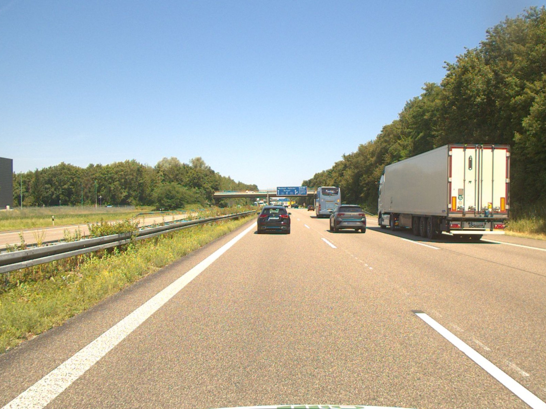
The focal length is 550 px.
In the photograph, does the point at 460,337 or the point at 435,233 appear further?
the point at 435,233

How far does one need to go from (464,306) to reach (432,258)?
25.3 ft

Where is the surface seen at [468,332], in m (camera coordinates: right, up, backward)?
(2.38, -1.49, -6.64)

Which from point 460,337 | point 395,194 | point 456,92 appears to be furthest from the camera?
point 456,92

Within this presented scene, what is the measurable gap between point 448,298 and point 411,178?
68.4 ft

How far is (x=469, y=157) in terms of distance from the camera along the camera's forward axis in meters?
21.9

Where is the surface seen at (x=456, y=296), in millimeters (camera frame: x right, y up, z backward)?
(3138, -1495, -9305)

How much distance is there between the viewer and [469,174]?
2185cm

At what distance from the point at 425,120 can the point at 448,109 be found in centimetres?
966

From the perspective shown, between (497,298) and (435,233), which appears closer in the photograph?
(497,298)

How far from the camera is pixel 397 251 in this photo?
18.3m

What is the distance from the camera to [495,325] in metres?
7.03

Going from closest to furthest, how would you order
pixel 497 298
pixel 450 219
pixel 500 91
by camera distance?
pixel 497 298
pixel 450 219
pixel 500 91

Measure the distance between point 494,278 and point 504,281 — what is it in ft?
1.30

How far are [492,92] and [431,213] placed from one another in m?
23.2

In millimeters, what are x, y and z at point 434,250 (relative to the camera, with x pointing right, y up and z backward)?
(5520, -1507, -18646)

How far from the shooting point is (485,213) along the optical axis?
21.9 meters

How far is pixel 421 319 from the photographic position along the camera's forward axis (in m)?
7.44

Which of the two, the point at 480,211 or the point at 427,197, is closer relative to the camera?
the point at 480,211

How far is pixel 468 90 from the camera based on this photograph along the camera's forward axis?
47029mm

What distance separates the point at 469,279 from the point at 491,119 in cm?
3846

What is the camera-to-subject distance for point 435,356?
562 centimetres

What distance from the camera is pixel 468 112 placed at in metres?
46.5
